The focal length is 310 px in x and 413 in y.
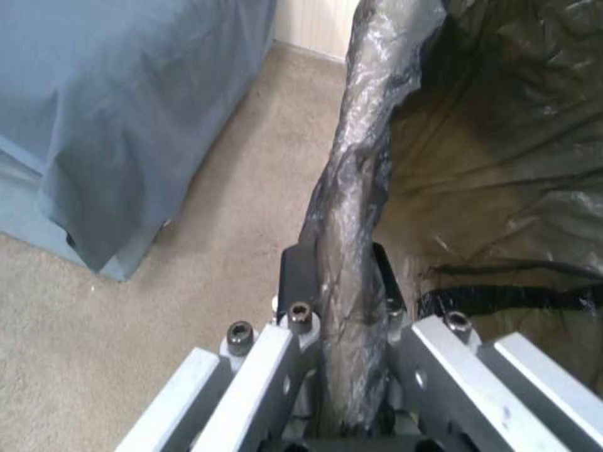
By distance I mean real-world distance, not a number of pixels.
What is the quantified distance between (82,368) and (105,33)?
33.6cm

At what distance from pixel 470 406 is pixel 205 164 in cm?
66.0

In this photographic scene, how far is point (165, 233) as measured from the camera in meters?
0.567

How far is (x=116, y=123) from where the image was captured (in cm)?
31.5

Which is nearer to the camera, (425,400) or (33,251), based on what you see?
(425,400)

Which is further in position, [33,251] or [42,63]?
[33,251]

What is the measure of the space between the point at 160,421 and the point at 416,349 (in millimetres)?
68

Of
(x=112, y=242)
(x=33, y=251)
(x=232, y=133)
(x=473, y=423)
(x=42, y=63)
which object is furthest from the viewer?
(x=232, y=133)

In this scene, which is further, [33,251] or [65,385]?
[33,251]

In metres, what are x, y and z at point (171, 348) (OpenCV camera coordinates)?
(-0.193, 0.131, 0.462)

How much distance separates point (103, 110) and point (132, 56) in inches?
2.57

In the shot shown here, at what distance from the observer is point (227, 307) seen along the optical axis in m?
0.506

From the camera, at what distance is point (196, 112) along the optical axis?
460 mm

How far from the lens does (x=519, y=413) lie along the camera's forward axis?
0.064 m

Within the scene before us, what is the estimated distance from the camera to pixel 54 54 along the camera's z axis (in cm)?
29.2

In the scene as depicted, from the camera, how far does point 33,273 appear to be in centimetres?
48.6

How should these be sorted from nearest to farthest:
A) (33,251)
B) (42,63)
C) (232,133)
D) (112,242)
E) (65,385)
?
(42,63) < (112,242) < (65,385) < (33,251) < (232,133)

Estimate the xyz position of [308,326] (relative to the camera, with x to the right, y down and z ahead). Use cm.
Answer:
(0.3, 2.2, 9.8)

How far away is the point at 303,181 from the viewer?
0.677 m

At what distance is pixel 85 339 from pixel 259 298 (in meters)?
0.259

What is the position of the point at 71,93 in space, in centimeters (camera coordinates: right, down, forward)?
(-21.0, -9.7, 28.1)

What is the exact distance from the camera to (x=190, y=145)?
458 millimetres

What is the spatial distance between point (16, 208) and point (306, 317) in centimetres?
52.0
